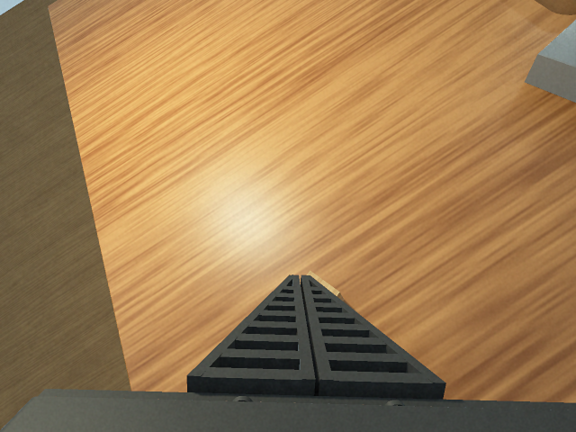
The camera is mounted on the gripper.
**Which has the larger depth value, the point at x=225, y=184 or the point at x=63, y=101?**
point at x=63, y=101

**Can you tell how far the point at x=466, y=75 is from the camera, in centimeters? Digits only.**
28.3

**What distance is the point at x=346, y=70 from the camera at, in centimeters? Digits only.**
32.9

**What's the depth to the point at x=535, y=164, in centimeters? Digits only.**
23.1

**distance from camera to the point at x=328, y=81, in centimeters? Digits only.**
32.9

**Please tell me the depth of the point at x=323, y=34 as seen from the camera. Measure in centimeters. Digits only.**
36.5

